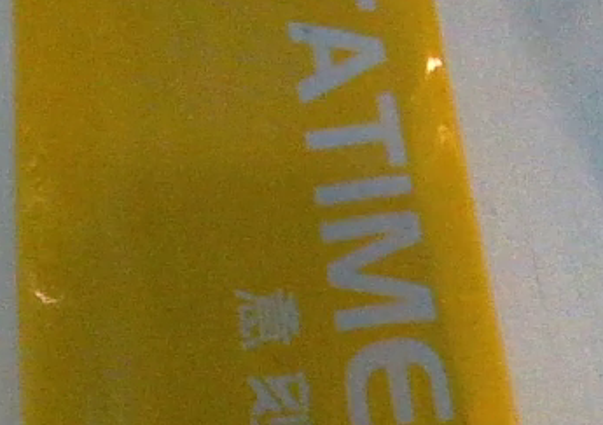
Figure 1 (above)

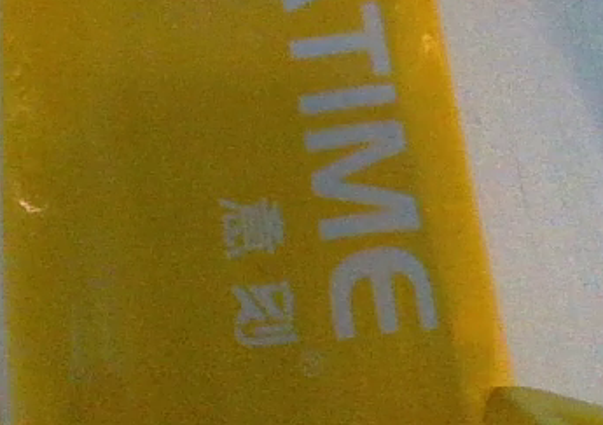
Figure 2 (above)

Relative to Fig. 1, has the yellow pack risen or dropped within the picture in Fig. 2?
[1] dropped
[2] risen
2
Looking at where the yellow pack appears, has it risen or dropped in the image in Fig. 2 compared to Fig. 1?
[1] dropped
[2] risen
2
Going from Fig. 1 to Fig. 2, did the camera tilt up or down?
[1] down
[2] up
1
